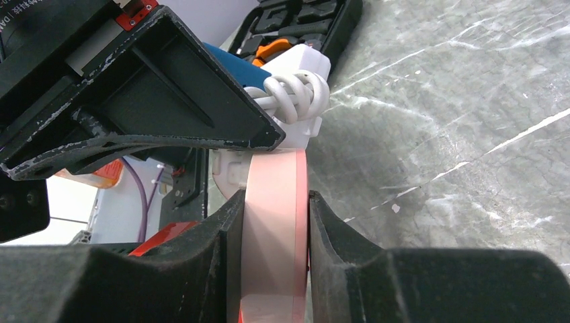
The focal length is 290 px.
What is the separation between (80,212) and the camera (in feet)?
6.270

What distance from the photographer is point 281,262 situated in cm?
11.8

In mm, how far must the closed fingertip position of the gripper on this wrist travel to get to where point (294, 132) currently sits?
46

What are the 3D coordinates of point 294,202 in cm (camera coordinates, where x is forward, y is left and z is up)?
(12.4, -0.2, -1.8)

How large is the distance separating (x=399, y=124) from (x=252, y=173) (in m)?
0.174

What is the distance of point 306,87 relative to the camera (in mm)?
175

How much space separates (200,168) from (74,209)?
1.915 m

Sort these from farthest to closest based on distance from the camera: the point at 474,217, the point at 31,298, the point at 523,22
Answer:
the point at 523,22
the point at 474,217
the point at 31,298

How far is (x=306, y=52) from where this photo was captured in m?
0.203

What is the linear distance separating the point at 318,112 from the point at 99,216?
82.8cm

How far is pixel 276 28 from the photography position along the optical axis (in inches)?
17.75

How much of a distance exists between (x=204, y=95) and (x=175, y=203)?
380mm

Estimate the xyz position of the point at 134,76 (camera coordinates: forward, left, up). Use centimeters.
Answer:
(13.9, 7.5, 4.0)

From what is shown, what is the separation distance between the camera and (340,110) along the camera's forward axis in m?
0.317

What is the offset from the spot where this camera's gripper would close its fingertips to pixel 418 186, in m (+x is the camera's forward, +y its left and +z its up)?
(0.078, -0.106, -0.002)

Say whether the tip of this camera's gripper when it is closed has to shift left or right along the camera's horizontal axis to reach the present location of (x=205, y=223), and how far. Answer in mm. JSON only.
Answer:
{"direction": "left", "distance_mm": 23}

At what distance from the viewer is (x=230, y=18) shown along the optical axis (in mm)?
635

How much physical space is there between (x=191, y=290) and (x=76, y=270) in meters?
0.032

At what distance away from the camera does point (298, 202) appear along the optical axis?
125 millimetres

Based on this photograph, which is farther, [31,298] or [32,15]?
[32,15]

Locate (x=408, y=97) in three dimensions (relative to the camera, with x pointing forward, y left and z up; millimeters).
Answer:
(263, -107, 56)

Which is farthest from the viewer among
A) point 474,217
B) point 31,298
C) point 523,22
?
point 523,22

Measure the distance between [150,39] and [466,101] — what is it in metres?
0.222

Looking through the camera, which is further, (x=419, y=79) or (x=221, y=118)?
(x=419, y=79)

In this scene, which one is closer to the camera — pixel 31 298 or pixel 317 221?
pixel 31 298

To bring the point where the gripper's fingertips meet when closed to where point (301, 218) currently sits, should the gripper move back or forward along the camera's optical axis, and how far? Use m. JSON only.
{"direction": "back", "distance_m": 0.027}

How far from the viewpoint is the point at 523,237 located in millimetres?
172
